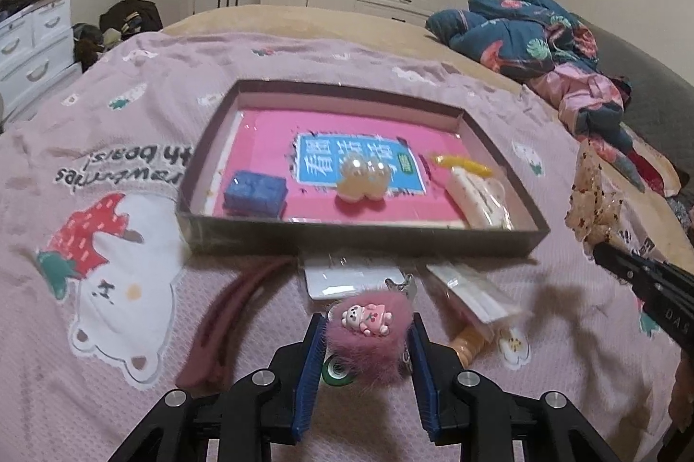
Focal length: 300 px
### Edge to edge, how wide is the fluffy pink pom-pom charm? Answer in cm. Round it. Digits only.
3

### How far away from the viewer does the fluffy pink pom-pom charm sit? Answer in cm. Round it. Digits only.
10

